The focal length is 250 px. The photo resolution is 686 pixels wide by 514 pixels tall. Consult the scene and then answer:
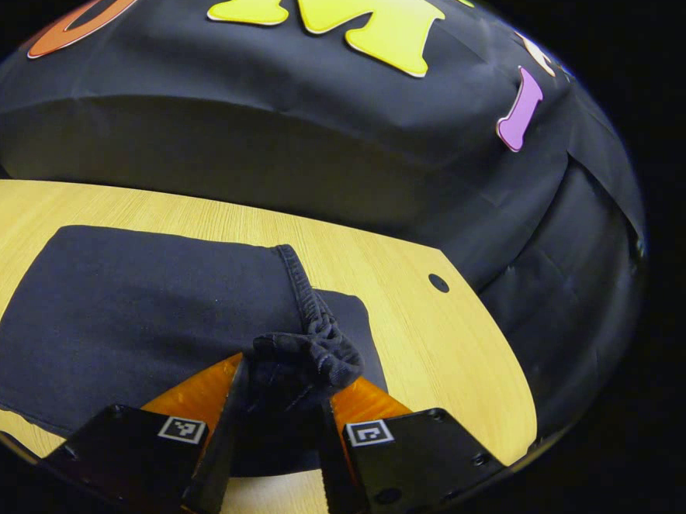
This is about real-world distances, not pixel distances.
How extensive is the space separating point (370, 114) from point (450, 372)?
0.41 meters

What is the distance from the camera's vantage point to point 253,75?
22.3 cm

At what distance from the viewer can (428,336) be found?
318 millimetres

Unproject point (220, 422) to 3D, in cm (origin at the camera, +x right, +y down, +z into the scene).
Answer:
(-4.3, 7.4, 6.7)

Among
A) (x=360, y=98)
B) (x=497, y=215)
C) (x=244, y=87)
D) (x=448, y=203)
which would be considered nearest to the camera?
(x=244, y=87)

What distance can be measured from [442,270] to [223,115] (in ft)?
1.67

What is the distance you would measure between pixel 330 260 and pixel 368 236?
13.4 centimetres

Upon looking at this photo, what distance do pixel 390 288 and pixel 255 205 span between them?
0.26 metres

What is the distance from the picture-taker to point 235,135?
27.6 cm

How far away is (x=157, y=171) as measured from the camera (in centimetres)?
26.4

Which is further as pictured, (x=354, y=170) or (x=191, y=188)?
(x=354, y=170)

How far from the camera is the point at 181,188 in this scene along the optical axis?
0.985ft

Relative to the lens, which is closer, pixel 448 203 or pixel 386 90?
pixel 386 90

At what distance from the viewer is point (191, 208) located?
0.984 ft

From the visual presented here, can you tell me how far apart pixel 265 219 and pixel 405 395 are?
33.2cm

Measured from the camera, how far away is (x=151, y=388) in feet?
0.34

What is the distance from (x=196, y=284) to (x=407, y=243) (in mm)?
438

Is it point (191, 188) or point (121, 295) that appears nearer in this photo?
point (121, 295)

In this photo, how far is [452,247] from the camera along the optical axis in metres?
0.61

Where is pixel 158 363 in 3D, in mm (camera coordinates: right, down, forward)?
(-121, 84, 119)

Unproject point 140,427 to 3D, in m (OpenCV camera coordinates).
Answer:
(-0.063, 0.067, 0.042)

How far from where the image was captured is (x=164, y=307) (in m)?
0.15

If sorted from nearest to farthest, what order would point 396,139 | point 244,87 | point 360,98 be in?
point 244,87, point 360,98, point 396,139
